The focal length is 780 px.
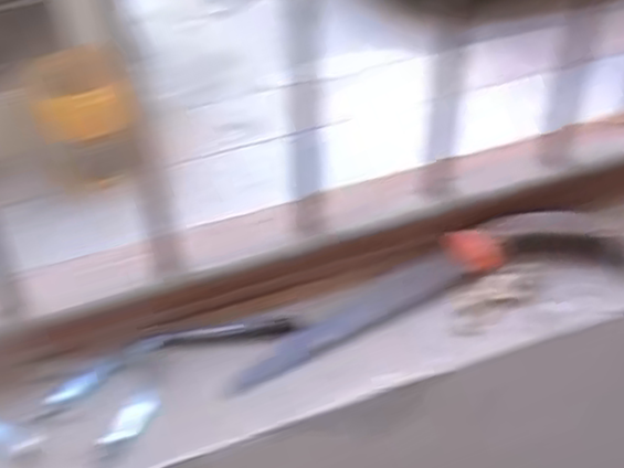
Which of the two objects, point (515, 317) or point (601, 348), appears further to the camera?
point (601, 348)

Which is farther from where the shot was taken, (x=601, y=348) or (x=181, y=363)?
(x=601, y=348)

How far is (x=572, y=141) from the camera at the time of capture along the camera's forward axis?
768 millimetres

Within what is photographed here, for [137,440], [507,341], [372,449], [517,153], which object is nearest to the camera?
[137,440]

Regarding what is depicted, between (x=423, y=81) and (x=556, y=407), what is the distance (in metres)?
0.948

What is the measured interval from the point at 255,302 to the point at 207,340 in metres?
0.051

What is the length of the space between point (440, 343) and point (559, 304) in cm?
12.8

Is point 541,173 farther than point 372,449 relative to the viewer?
No

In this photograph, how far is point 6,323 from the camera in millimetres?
603

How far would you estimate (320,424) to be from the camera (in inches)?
52.21

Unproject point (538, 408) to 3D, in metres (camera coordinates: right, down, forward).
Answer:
(0.415, 0.321, 1.432)

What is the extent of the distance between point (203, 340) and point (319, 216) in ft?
0.500

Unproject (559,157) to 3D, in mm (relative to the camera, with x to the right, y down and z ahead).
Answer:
(245, -76, 774)

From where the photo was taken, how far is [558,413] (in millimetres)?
1428

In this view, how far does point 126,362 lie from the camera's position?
0.625 meters

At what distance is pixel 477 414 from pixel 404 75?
892mm

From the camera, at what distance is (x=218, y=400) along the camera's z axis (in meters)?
0.612

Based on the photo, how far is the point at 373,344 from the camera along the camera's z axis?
65.0 centimetres

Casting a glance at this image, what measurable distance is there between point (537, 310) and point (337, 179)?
212 millimetres

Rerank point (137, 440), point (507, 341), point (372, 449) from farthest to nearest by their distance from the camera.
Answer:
point (372, 449), point (507, 341), point (137, 440)

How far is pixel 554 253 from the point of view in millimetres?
721

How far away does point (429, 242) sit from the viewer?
0.693 meters

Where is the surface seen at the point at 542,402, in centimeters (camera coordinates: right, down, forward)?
(42.3, 30.9, 143.5)
